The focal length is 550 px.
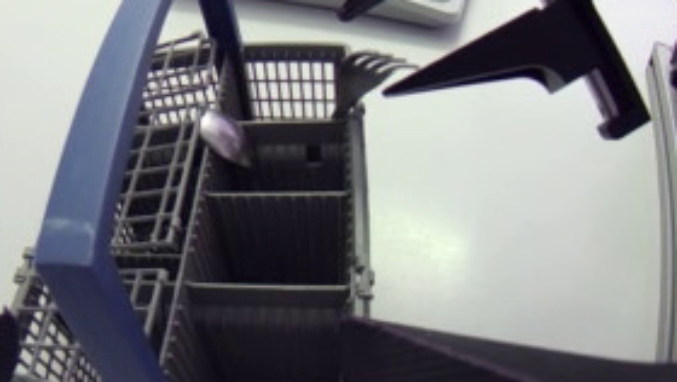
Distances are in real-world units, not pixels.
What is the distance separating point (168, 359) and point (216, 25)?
18.7 centimetres

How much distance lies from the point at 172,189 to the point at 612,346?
290 millimetres

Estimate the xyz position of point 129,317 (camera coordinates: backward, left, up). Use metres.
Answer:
(-0.143, 0.057, -0.036)

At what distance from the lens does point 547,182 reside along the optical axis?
40.7cm

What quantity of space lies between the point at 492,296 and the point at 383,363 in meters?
0.270

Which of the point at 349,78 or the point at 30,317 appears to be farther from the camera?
the point at 349,78

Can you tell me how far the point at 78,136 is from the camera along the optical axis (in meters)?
0.136

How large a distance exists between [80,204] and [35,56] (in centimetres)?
52.1

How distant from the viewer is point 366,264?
225mm

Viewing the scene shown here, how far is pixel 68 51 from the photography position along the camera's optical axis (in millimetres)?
538

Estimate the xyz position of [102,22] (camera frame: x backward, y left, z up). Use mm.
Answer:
(-573, 266, 199)

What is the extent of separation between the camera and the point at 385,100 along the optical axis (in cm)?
46.7

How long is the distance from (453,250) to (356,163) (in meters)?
0.143

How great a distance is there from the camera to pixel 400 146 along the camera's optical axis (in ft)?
1.416

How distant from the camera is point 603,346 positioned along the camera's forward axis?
319 millimetres

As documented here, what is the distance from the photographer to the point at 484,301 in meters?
0.344

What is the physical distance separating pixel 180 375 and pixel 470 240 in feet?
0.739

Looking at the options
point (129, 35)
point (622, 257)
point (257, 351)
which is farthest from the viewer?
point (622, 257)

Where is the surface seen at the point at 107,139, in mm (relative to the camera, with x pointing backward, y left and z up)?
(-136, 61, 14)

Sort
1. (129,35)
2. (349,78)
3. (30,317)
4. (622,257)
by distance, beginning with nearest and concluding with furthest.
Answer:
(129,35)
(30,317)
(349,78)
(622,257)

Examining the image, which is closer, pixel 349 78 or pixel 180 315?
pixel 180 315

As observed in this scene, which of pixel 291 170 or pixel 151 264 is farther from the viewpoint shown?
pixel 291 170

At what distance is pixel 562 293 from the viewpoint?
13.61 inches
